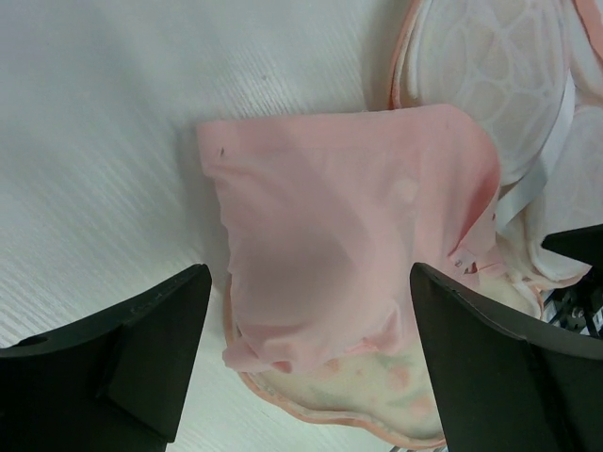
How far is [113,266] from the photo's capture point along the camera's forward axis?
0.179 metres

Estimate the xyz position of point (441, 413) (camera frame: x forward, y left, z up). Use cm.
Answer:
(11.6, -4.3, -5.9)

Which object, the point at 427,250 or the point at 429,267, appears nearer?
the point at 429,267

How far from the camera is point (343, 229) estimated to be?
0.184 meters

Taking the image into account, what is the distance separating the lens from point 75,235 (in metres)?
0.168

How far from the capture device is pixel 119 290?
0.183 m

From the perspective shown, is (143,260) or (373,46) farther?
(373,46)

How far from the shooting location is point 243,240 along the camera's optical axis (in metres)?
0.177

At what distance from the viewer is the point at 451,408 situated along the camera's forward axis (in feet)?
0.350

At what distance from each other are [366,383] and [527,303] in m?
0.181

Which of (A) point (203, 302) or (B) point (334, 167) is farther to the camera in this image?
(B) point (334, 167)

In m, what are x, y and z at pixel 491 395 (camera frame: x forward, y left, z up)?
(0.083, -0.042, -0.039)

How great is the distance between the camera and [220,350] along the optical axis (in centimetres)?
21.7

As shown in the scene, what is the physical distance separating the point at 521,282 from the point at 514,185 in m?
0.113

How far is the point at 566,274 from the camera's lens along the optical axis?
1.084 ft

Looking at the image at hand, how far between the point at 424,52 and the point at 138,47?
172 mm

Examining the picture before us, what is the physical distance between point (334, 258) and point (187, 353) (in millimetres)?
83
